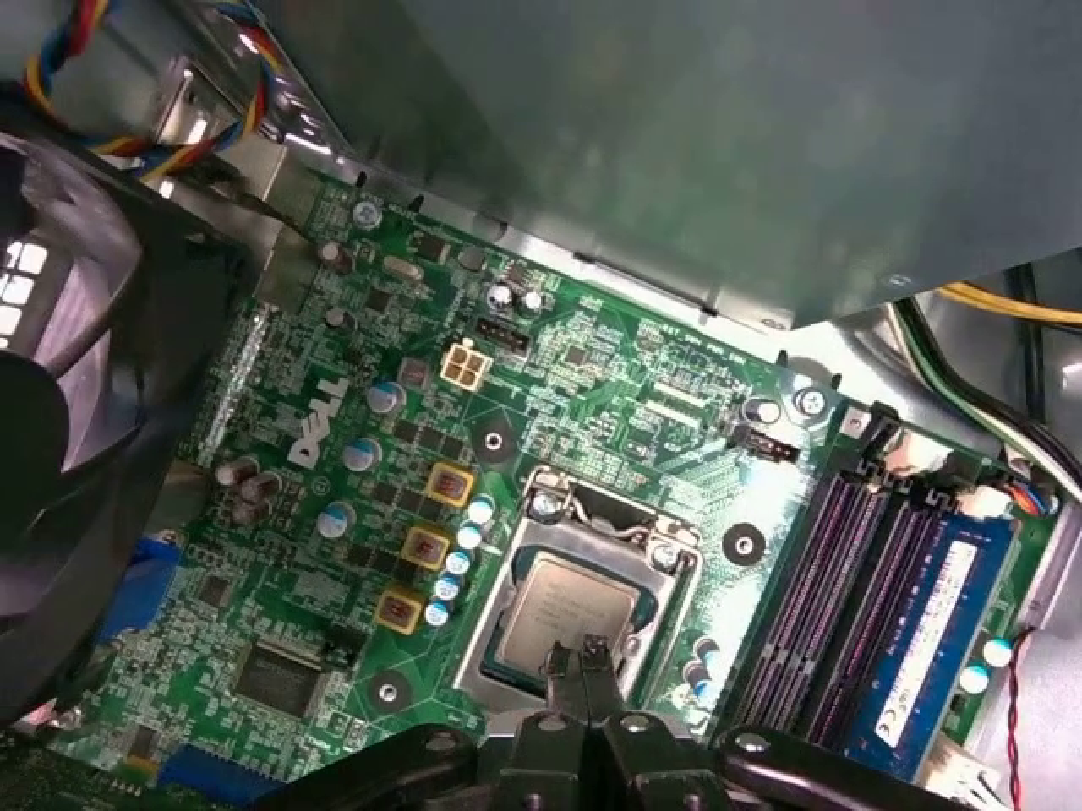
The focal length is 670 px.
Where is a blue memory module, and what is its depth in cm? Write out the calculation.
Location: (900, 717)
Opposite edges: (895, 625), (965, 654)
Size in pixels = sqrt((965 - 895)^2 + (654 - 625)^2) = 76 px
Actual size ≈ 2.0 cm
Distance from the camera = focal length * actual size / size in pixels = 670 * 2.0 / 76 = 17.6 cm
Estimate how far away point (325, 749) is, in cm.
18.4
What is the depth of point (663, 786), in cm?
8.5
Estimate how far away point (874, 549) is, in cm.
18.4
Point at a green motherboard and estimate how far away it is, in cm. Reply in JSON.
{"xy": [442, 384], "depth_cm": 18.5}
